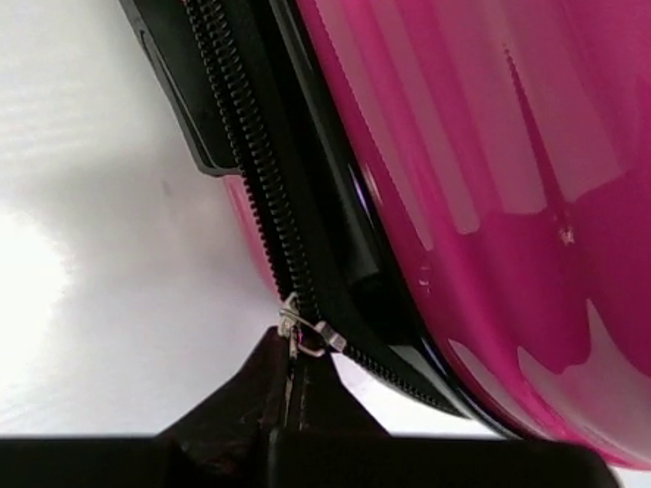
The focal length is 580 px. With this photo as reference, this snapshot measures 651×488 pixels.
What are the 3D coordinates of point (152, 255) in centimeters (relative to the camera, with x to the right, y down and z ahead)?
(-6.9, 0.5, 22.7)

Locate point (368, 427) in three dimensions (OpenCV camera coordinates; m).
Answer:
(0.006, 0.027, 0.084)

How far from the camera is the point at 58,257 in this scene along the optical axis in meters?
0.215

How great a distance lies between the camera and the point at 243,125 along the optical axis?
5.18 inches

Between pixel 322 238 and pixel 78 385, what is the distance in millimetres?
137

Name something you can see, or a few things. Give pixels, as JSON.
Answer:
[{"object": "pink shell", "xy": [554, 143]}]

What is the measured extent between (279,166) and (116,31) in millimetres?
128

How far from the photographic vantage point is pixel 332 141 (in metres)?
0.132

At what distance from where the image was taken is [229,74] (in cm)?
13.0

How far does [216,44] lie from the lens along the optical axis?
0.130m

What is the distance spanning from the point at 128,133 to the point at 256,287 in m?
0.079

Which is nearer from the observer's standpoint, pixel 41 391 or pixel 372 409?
pixel 41 391

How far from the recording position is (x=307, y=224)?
0.134 metres

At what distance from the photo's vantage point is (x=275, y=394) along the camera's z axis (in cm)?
9.7

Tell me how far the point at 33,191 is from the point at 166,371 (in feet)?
0.278

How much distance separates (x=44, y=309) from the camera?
0.698 feet

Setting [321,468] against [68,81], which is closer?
[321,468]
